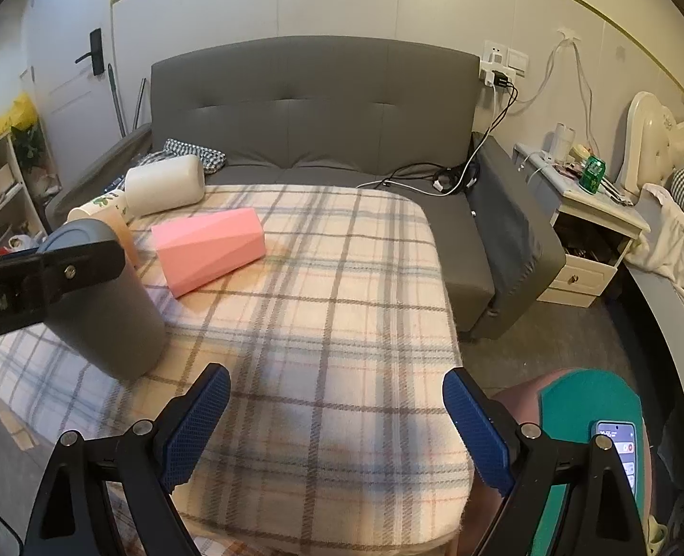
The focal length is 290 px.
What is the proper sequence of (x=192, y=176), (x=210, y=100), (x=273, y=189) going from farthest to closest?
(x=210, y=100) > (x=273, y=189) > (x=192, y=176)

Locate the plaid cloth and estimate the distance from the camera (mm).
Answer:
(319, 301), 243 mm

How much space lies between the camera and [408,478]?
0.144m

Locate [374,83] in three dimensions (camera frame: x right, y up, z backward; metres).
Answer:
(0.097, 0.570, -0.722)

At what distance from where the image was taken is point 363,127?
804 mm

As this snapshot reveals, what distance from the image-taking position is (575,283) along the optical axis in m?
0.833

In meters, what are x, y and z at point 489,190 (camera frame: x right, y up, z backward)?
(0.384, 0.229, -0.675)

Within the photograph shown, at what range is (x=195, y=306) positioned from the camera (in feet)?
0.760

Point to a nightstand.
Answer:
[590, 215]

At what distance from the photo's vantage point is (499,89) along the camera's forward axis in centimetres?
73.2

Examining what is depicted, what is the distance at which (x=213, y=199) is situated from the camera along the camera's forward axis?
36.0cm

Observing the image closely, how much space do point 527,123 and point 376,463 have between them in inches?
44.92

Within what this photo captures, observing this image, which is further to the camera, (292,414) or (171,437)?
(292,414)

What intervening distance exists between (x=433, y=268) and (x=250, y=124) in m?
0.832

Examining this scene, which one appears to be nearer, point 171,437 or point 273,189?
point 171,437

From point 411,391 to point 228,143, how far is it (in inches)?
38.28

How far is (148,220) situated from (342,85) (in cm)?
69.0

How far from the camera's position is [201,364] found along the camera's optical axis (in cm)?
19.3

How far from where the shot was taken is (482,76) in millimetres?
686
